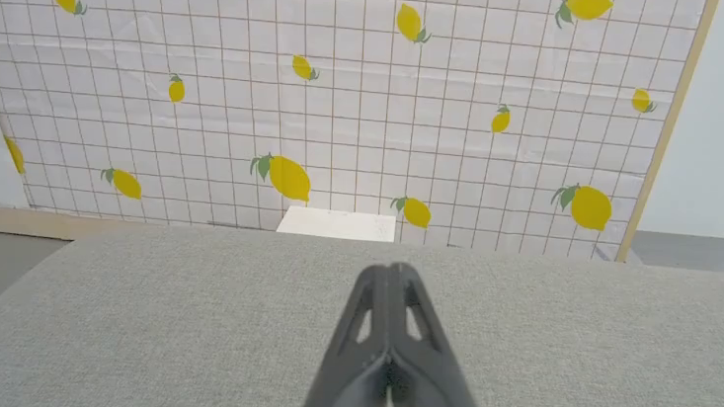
Estimate the distance from the camera to the point at (262, 305).
=> about 34.4 cm
Estimate depth: the point at (35, 258).
=> about 101.7 cm
What's farther from the viewpoint: the point at (709, 274) or the point at (127, 110)?
=> the point at (127, 110)
how far away is the point at (570, 262) from the camera in this shot
=> about 42.2 cm
Need the camera-distance difference: the point at (244, 220) minus the point at (538, 22).
=> about 20.9 cm
